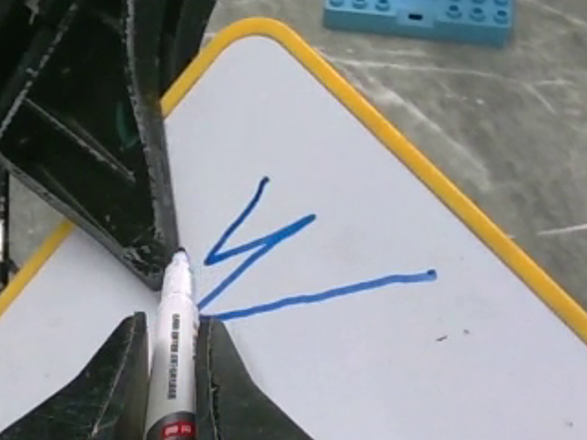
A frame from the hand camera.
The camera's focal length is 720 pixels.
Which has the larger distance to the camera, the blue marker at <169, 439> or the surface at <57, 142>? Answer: surface at <57, 142>
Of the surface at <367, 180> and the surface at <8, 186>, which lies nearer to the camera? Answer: surface at <367, 180>
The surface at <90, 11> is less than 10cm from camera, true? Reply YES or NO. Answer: NO
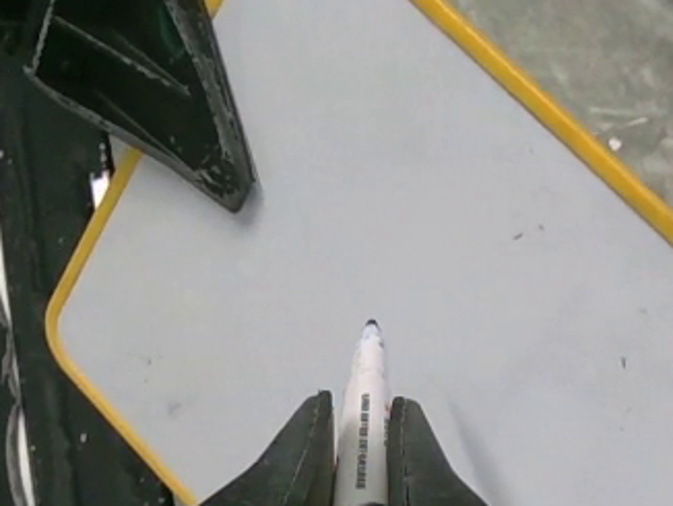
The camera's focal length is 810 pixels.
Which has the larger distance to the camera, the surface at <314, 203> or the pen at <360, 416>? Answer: surface at <314, 203>
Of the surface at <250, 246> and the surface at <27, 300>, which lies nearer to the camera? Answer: surface at <250, 246>
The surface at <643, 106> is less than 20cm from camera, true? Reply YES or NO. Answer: NO
